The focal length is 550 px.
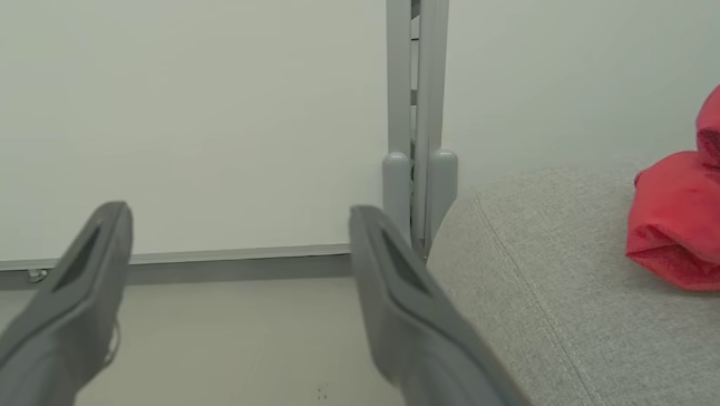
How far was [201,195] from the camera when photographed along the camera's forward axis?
2.814 ft

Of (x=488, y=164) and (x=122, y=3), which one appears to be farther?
(x=488, y=164)

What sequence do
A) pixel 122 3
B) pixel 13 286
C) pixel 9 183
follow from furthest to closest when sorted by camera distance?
pixel 13 286 → pixel 9 183 → pixel 122 3

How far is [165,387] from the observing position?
743 millimetres

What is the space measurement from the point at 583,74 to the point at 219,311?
63.8cm

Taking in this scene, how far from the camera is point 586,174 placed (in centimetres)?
51.9

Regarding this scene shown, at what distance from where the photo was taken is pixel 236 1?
0.728m

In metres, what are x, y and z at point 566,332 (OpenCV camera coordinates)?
(0.123, 0.079, 0.381)

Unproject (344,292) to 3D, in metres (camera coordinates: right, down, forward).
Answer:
(-0.028, 0.148, 0.931)

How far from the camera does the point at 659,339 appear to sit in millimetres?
352

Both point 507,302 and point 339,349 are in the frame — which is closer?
point 507,302

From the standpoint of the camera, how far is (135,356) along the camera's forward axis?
79.1 centimetres

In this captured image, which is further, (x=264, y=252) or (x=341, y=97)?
(x=264, y=252)

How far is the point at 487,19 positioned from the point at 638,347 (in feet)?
1.756

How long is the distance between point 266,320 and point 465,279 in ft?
1.507

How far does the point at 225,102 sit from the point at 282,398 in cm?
42.4

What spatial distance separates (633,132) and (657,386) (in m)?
0.621

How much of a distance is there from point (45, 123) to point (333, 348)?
56.2cm

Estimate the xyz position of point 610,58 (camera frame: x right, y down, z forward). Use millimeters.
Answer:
(326, -195, 821)

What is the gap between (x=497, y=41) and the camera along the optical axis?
2.606 feet

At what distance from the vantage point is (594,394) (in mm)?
341

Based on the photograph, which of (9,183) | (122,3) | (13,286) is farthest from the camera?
(13,286)

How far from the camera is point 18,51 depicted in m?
0.713
